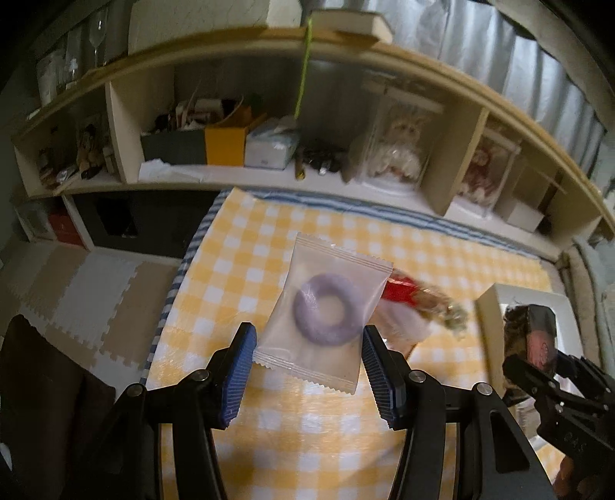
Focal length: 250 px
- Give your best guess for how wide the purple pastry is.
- The purple pastry is approximately 3.5 cm in width.
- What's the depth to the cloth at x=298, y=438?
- In camera coordinates, the cloth at x=298, y=438 has a depth of 19.5 cm.
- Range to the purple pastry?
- From the lens, the purple pastry is about 13.2 cm away.
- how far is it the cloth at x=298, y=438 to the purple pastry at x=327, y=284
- The actual distance between the cloth at x=298, y=438 and the purple pastry at x=327, y=284 is close to 16.7 cm.
